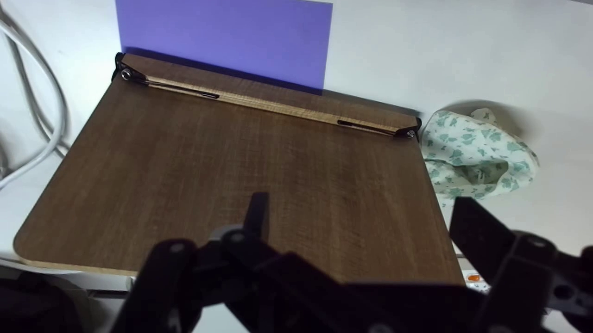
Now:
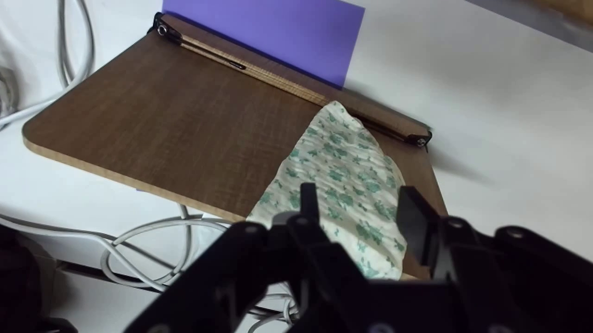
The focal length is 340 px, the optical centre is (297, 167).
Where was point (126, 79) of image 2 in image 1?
[100, 149]
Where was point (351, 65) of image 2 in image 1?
[327, 67]
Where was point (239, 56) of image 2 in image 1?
[210, 84]
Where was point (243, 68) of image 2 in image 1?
[217, 97]
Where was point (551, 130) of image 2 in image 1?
[546, 92]
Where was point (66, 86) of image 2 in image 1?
[48, 141]
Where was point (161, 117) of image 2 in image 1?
[143, 187]
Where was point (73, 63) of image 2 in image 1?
[48, 115]
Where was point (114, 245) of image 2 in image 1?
hidden
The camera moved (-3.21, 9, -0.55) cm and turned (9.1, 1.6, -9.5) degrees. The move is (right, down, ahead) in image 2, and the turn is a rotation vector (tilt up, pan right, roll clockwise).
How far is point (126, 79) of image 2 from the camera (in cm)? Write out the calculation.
In image 1: (100, 149)
Lens distortion: small
With the camera's turn undone = (100, 149) rotated by (-9.1, -1.6, 9.5) degrees = (89, 169)
Disparity in y = 169 − 79 = 90 px
Pixels from centre = 169 − 167 = 2 px
Depth = (focal length × move down − pixels from centre × move ahead) ÷ disparity = (340 × 9 − 2 × (-0.55)) ÷ 90 = (3060 − (-1.1)) ÷ 90 = 3061.1 ÷ 90 = 34.0 cm
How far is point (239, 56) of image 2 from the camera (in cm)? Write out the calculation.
In image 1: (210, 84)
Lens distortion: small
With the camera's turn undone = (210, 84) rotated by (-9.1, -1.6, 9.5) degrees = (213, 125)
Disparity in y = 125 − 56 = 69 px
Pixels from centre = 125 − 167 = -42 px
Depth = (focal length × move down − pixels from centre × move ahead) ÷ disparity = (340 × 9 − (-42) × (-0.55)) ÷ 69 = (3060 − 23.1) ÷ 69 = 3036.9 ÷ 69 = 44.0 cm
